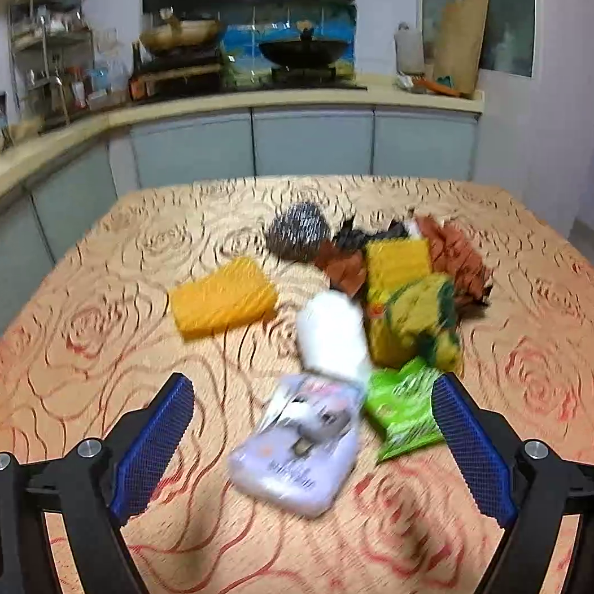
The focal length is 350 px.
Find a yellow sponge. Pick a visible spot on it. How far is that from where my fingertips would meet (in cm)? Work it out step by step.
Where the fingertips would meet: at (309, 378), depth ≈ 13.1 cm
Yellow sponge: at (236, 296), depth ≈ 25.6 cm
Ahead = object depth - fingertip depth = 25.6 - 13.1 = 12.5 cm
Right of the fingertips ≈ -5.4 cm
Down from the fingertips ≈ -2.8 cm
Straight-line distance = √(ahead² + right² + down²) = √(12.5² + (-5.4)² + (-2.8)²) = 13.9 cm
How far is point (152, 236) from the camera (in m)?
0.381
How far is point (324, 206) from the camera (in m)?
0.437
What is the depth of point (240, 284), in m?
0.264
